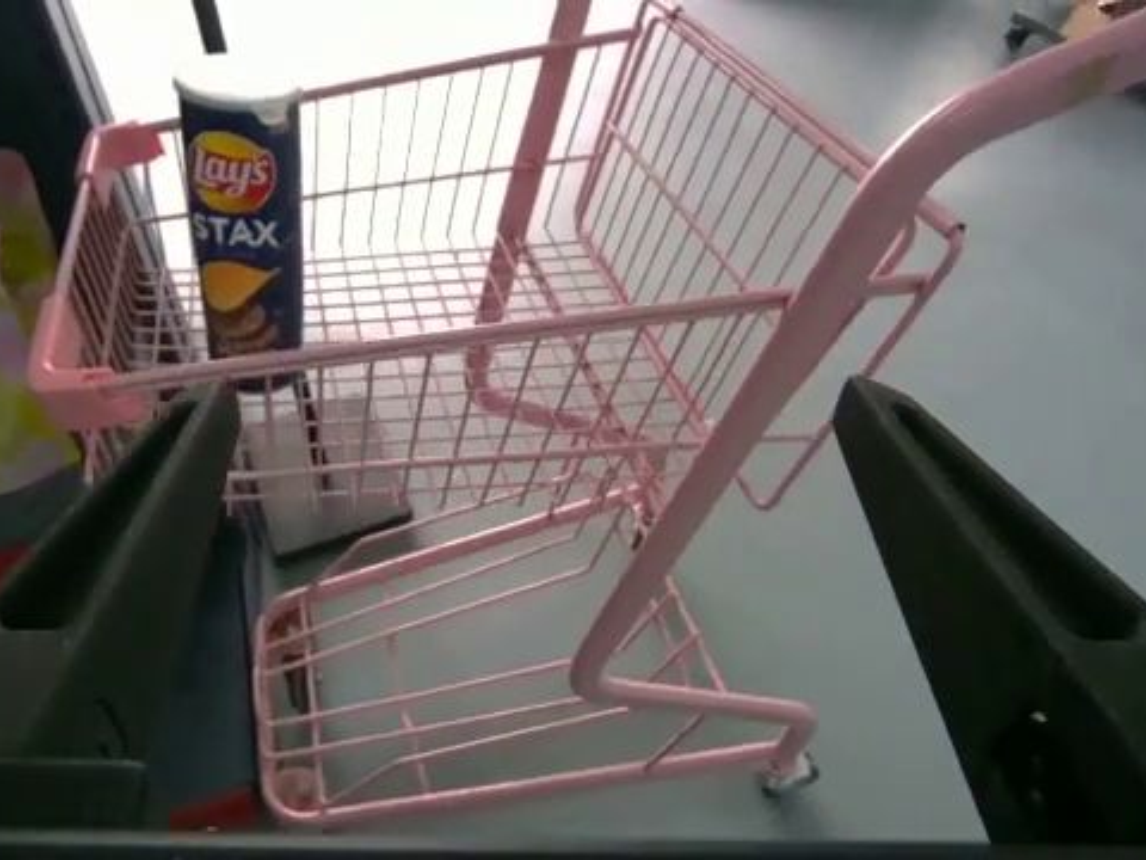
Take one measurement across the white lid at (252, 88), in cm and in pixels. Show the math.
Actual size ≈ 6.5 cm
Edge pixels: (174, 80), (300, 93)
Apparent size = √((300 − 174)² + (93 − 80)²) = 127 px
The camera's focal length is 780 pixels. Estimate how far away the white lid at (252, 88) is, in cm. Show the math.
Distance from the camera = focal length × actual size / apparent size = 780 × 6.5 / 127 = 39.9 cm
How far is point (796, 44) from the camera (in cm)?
273.8
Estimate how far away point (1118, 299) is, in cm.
170.7
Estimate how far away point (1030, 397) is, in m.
1.502
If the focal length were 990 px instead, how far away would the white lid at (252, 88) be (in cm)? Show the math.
Distance from the camera = focal length × actual size / apparent size = 990 × 6.5 / 127 = 50.7 cm
